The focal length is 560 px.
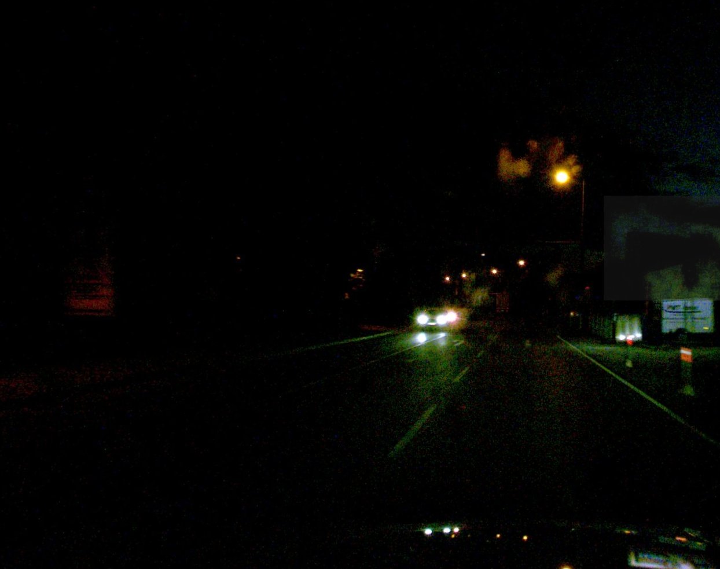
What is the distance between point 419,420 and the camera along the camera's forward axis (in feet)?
25.3

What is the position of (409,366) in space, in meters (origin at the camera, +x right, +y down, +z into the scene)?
(1.35, 2.20, 15.33)

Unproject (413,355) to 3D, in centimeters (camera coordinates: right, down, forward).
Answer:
(182, 238, 1915)

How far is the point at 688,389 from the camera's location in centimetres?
905

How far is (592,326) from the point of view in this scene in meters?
31.0

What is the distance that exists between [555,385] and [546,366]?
143 inches

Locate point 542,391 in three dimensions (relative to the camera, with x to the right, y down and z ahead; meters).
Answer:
(3.29, 1.94, 9.78)

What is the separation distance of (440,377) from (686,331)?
14.9 m

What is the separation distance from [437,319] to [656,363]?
86.0 feet

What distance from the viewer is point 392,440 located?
6.59m

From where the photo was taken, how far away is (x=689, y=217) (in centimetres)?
2016

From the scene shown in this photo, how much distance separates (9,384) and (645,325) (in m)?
21.2

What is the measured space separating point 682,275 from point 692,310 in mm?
2824

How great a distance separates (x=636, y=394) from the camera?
9067mm

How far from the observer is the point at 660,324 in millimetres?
20335

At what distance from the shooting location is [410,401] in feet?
30.9

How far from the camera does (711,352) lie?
1779 centimetres
